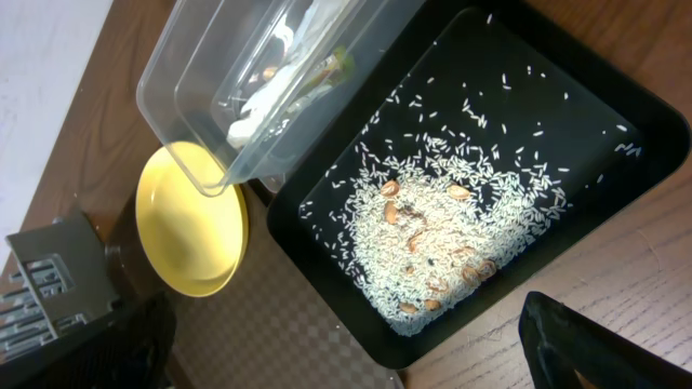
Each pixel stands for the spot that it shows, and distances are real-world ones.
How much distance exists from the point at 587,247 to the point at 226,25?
1.130 feet

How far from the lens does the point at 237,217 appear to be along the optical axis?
0.398m

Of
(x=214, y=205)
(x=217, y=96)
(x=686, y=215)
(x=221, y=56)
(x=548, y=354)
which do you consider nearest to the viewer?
(x=548, y=354)

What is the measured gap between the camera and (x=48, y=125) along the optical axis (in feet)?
1.793

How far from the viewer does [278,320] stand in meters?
0.389

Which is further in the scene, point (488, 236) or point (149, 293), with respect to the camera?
point (149, 293)

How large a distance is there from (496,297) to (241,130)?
0.262m

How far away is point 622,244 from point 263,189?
315mm

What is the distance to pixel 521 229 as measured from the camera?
26.8 cm

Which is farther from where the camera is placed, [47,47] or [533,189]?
[47,47]

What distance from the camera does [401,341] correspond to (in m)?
0.318

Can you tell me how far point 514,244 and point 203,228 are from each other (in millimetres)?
340

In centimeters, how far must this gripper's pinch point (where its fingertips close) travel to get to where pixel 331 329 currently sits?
28.4

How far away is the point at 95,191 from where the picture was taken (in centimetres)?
53.7

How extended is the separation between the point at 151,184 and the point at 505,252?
418mm

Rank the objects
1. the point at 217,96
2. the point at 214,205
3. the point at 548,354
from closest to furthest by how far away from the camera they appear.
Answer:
the point at 548,354, the point at 217,96, the point at 214,205

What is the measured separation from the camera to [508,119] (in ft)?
0.866

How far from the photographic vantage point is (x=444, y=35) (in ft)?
0.915

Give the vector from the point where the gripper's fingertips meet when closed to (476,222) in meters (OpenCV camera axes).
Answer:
(0.107, -0.011, 0.187)

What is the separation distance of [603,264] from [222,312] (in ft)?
1.288

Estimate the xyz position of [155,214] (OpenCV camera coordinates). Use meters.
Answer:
(-0.247, 0.028, 0.460)

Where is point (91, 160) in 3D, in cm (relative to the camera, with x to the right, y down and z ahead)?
(-38.6, -5.0, 53.4)

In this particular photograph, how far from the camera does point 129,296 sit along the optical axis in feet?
1.668

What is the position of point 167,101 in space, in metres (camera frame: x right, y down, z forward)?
(-0.161, -0.084, 0.320)

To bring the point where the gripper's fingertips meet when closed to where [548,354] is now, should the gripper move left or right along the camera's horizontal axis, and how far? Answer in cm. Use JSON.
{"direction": "right", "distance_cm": 4.7}

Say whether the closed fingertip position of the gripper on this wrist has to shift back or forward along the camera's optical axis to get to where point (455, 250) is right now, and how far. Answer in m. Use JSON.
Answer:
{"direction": "forward", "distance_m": 0.195}

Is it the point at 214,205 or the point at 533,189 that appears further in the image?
the point at 214,205
